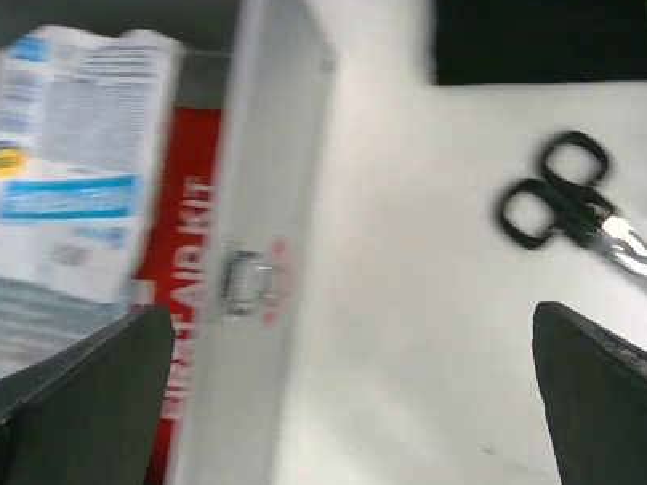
the kit seen at (257, 157) left or right of hand ... left
the white-and-blue packet seen at (61, 157) left or right of hand ... left
approach-axis distance from the jaw tips to the kit seen at (257, 157) ... 8.8 cm
depth of the white-and-blue packet seen at (61, 157) ... 26.5 cm
